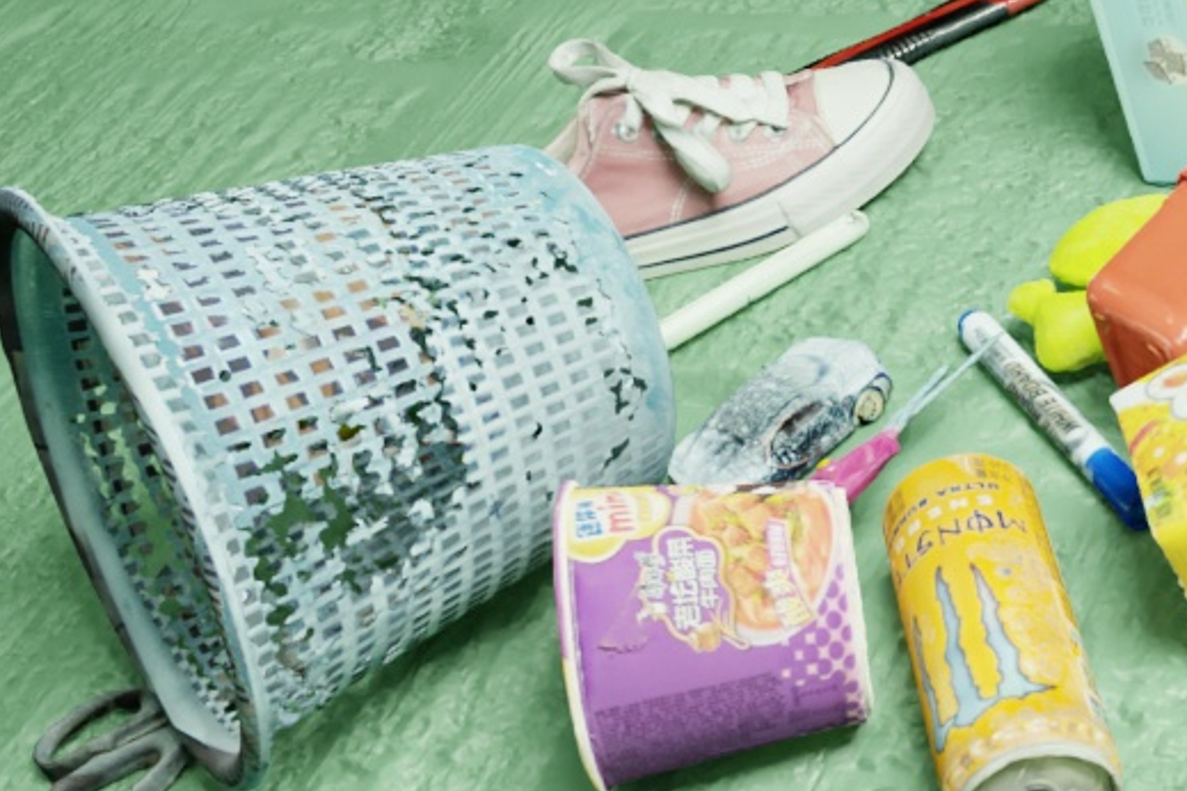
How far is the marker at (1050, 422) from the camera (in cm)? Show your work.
Edges: (961, 316), (1146, 520)
True size across the line of sight ≈ 10.8 cm
Apparent size = sqrt((1146 - 961)^2 + (520 - 316)^2) = 275 px
Focal length ≈ 2100 px
Distance = focal length * true size / apparent size = 2100 * 10.8 / 275 = 82.5 cm
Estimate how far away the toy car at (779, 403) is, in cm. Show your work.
Edges: (685, 485), (866, 344)
True size across the line of sight ≈ 9.3 cm
Apparent size = sqrt((866 - 685)^2 + (485 - 344)^2) = 229 px
Distance = focal length * true size / apparent size = 2100 * 9.3 / 229 = 85.3 cm
